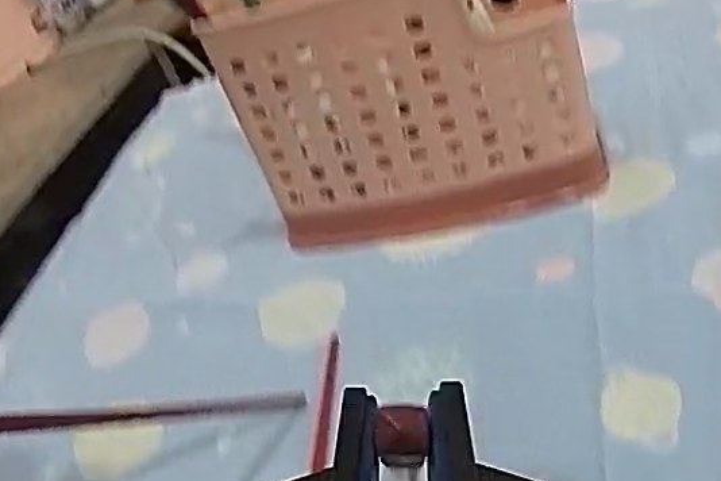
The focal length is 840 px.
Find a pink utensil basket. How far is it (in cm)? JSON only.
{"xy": [396, 96], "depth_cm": 41.2}
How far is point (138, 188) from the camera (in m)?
0.599
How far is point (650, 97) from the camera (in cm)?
48.6
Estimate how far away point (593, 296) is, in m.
0.373
